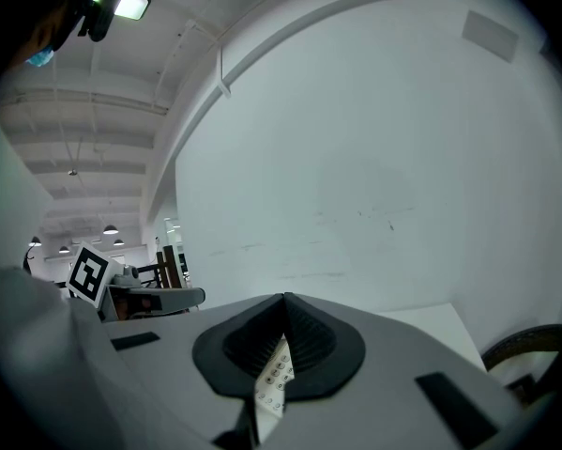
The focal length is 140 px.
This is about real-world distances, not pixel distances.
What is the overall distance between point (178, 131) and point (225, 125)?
1006mm

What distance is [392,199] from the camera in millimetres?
316

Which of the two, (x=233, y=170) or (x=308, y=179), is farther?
(x=233, y=170)

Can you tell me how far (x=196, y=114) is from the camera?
35.12 inches

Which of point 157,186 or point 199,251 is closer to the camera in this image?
point 199,251

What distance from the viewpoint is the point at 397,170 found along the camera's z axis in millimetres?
299

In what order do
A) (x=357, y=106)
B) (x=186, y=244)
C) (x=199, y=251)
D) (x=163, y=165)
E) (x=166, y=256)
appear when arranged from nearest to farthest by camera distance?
1. (x=357, y=106)
2. (x=199, y=251)
3. (x=186, y=244)
4. (x=163, y=165)
5. (x=166, y=256)

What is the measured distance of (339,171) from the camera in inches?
15.65

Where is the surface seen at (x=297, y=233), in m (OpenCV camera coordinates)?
(0.061, 0.031, 0.503)

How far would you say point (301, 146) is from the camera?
463 millimetres

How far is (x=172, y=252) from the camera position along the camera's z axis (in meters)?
2.647

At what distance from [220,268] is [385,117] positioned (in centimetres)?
106.6

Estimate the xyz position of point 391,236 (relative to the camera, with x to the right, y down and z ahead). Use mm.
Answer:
(302, 31, 325)

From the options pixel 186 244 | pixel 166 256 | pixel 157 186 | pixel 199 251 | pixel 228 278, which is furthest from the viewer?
pixel 166 256

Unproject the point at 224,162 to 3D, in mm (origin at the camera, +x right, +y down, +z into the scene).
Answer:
(-323, -354, 741)

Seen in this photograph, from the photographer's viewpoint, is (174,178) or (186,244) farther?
(174,178)

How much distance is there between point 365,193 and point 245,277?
2.170ft

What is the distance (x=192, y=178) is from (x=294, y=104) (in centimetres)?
97.4

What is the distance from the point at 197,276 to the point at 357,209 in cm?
135.2

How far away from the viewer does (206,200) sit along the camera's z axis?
890 mm

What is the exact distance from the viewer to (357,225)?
0.380 m

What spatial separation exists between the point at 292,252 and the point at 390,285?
0.345 meters

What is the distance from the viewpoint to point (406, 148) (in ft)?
0.900
